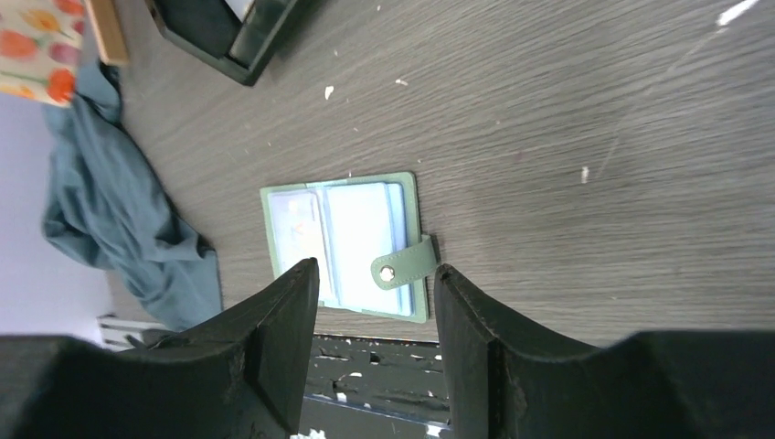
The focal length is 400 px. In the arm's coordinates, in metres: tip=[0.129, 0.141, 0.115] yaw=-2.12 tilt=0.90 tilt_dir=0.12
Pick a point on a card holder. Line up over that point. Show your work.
Card holder: at (343, 221)
Where the gripper would land: (490, 223)
Error right in the picture ≈ -0.110 m
Error up in the picture ≈ -0.012 m
Picture right, in the arm's axes = (cos(yaw), sin(yaw)) = (cos(-2.12), sin(-2.12)) = (-0.522, -0.853)
Picture up, in the arm's axes = (-sin(yaw), cos(yaw)) = (0.853, -0.522)
Move = error right × picture right + error up × picture up = -0.110 × (-0.522, -0.853) + (-0.012) × (0.853, -0.522) = (0.047, 0.100) m
Target = tip + move = (0.129, 0.141) + (0.047, 0.100) = (0.176, 0.241) m
Length of the move = √(0.047² + 0.100²) = 0.110 m
Lined up before moving (within 0.02 m)? 0.110 ≥ 0.02, so no
